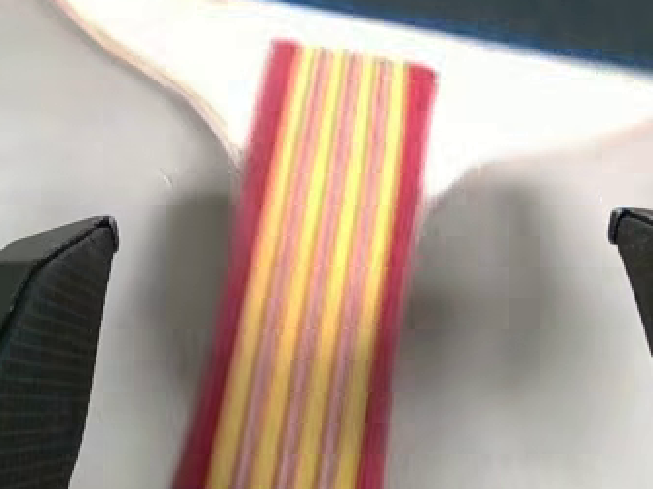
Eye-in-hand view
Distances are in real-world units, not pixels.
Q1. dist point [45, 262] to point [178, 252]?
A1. I'd say 4.3 cm.

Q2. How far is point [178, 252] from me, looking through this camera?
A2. I'd say 12.2 cm.

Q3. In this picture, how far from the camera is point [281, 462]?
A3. Depth: 9.8 cm.

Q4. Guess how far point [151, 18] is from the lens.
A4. Somewhere near 12.8 cm.

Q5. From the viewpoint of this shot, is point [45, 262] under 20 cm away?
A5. yes

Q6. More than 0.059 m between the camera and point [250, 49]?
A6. yes

